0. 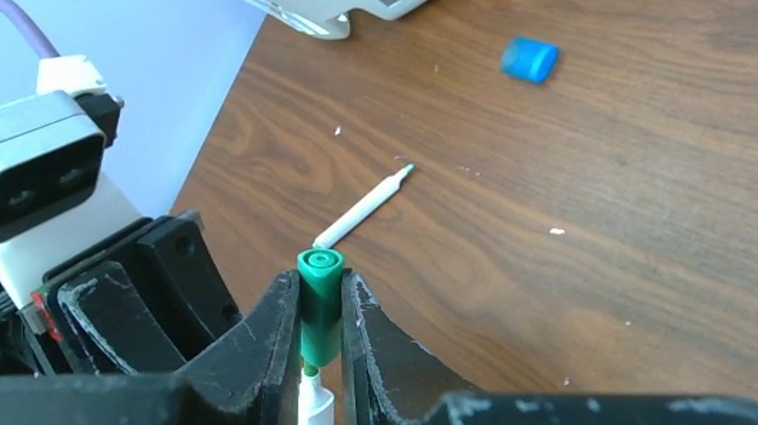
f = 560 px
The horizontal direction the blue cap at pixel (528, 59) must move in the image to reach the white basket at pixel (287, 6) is left.
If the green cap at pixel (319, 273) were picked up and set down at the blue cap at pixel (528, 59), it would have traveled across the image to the right.
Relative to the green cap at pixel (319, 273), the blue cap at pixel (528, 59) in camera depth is farther.
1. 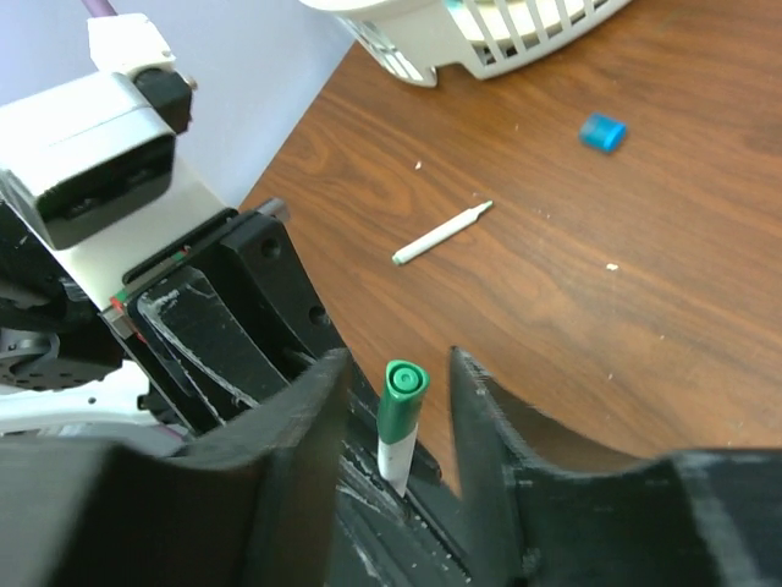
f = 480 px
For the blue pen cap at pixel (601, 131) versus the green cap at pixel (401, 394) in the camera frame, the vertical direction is up.
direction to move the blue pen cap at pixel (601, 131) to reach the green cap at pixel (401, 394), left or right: left
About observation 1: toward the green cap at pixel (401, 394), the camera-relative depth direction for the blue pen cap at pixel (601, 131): closer
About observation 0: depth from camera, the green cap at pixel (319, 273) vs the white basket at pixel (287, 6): closer
